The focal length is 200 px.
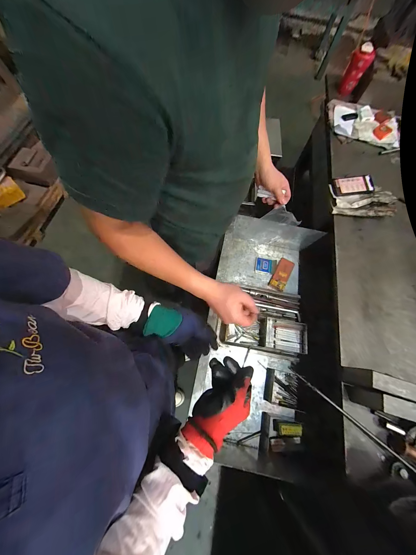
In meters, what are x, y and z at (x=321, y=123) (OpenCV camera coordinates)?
(0.638, -0.867, 1.113)

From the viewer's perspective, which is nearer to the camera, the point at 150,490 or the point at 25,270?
the point at 25,270

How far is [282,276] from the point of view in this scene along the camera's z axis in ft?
2.738

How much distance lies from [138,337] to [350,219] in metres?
0.814

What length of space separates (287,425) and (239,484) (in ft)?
2.934

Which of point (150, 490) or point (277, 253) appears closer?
point (150, 490)

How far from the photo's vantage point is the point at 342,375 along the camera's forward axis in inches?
21.57

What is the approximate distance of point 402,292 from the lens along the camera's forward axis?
25.32 inches

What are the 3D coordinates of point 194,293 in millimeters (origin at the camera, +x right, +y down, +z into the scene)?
(-27, 32, 403)

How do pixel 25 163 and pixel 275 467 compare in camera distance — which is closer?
pixel 275 467

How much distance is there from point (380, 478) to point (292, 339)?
0.379 meters

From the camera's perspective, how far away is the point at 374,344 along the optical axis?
566 millimetres

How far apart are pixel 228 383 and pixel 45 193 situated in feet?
5.522

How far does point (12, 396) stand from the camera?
0.145 m

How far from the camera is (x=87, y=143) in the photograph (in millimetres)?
208

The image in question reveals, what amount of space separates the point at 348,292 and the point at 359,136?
0.774 metres

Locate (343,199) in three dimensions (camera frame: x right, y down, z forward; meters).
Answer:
(0.502, -0.290, 0.735)

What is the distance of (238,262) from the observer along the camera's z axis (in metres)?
0.862

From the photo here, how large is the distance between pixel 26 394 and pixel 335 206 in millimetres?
910

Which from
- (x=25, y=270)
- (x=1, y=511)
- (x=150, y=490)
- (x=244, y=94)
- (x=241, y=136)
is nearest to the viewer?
(x=1, y=511)

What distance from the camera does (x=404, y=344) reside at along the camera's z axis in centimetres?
56.2

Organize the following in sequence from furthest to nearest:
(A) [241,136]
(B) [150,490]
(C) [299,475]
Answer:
(C) [299,475] > (A) [241,136] > (B) [150,490]

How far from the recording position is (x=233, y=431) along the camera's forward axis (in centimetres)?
65.8
